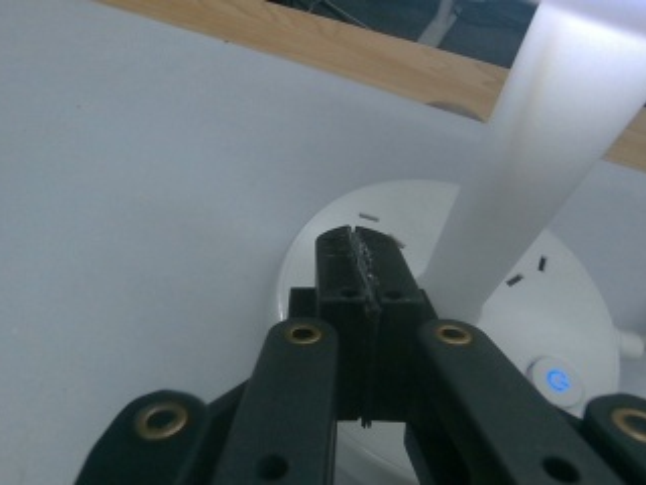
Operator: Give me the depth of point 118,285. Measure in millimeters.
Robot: It's roughly 177 millimeters from the lens.
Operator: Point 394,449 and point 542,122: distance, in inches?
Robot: About 3.6 inches.
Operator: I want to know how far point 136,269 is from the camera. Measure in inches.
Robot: Roughly 7.2 inches.
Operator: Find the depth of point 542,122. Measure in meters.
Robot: 0.083 meters.
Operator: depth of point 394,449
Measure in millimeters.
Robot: 123 millimeters.
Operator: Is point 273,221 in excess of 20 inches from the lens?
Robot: No.
